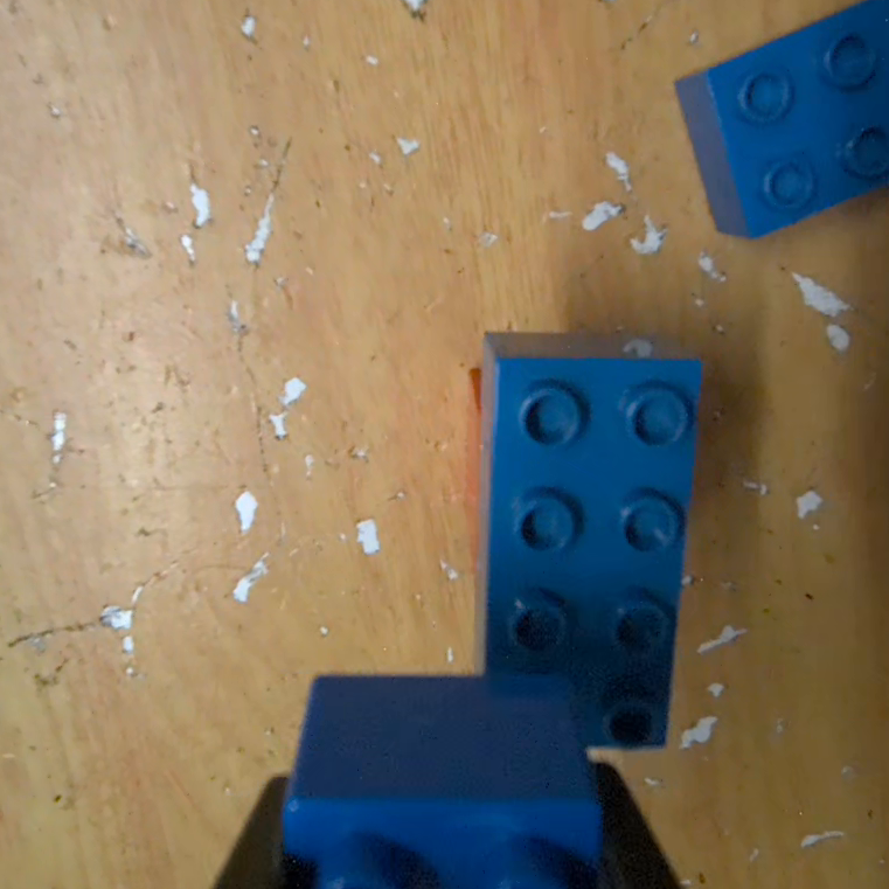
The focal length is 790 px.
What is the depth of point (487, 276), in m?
0.171
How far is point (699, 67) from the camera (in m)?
0.161
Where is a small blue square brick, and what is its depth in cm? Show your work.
Position in the image: (442, 810)
Edge pixels: (304, 876), (595, 876)
Size in the image = 595 − 304 = 291 px
Actual size ≈ 2.7 cm
Distance from the camera = focal length × actual size / size in the image = 790 × 2.7 / 291 = 7.3 cm
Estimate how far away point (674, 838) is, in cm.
20.3
